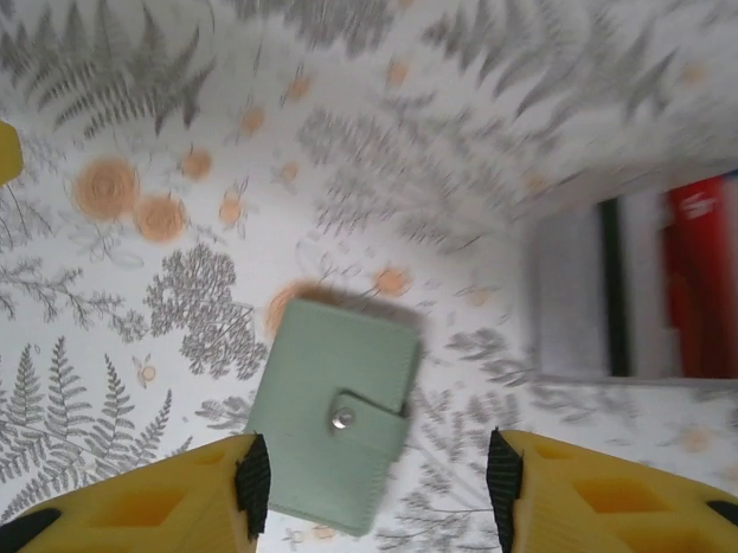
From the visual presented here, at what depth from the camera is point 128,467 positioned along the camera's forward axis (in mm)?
250

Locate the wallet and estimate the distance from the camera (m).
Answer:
(329,413), 0.236 m

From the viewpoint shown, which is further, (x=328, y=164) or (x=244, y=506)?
(x=328, y=164)

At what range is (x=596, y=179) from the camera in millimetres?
269

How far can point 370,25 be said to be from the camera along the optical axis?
0.30 metres

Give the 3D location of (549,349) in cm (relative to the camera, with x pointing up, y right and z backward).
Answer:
(-3.8, 9.3, -23.8)

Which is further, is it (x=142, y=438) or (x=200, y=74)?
(x=200, y=74)

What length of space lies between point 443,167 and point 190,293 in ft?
0.54

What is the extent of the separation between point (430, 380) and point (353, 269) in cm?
7.5

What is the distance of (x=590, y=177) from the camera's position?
0.884 feet

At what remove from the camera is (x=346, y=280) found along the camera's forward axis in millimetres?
265

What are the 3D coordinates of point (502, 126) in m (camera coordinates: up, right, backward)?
(0.091, 0.081, -0.278)

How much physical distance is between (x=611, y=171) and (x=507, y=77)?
85mm

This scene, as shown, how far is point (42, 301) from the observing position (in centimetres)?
27.0

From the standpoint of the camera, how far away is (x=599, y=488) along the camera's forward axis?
70 millimetres

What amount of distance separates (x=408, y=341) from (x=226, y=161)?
154mm

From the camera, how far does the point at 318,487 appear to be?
0.23m

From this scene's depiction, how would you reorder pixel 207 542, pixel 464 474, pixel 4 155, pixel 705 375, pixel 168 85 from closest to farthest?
1. pixel 207 542
2. pixel 4 155
3. pixel 705 375
4. pixel 464 474
5. pixel 168 85
